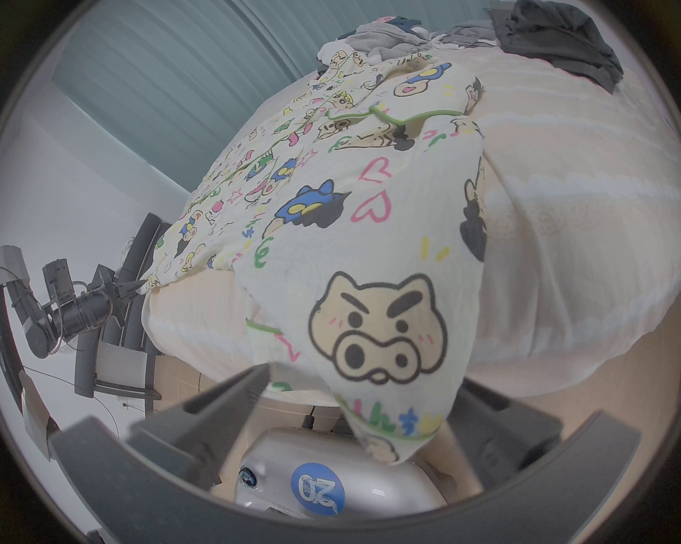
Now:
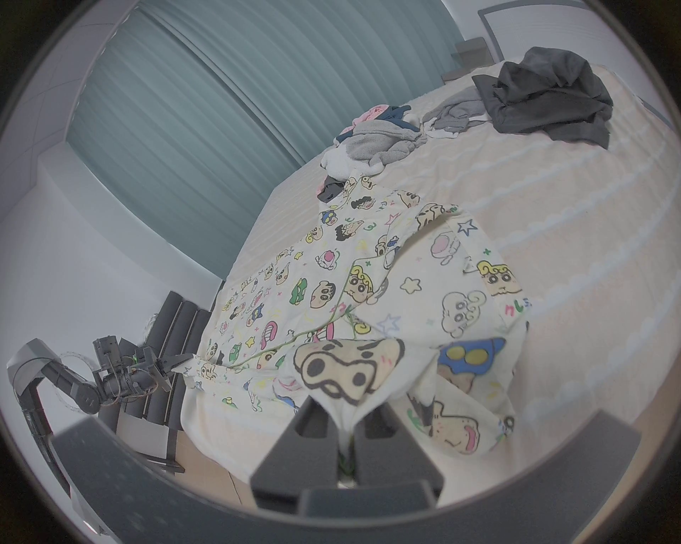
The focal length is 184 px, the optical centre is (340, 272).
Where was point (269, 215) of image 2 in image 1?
[255, 119]
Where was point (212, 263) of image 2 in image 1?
[193, 185]
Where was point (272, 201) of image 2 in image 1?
[261, 110]
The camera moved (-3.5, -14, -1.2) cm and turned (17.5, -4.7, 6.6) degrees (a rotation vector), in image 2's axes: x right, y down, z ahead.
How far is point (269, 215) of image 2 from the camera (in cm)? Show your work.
In image 1: (255, 119)
Lens distortion: too large to triangulate
Estimated depth ≈ 85.0 cm
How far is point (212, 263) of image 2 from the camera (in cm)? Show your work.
In image 1: (193, 185)
Lens distortion: too large to triangulate
Estimated depth ≈ 190.6 cm
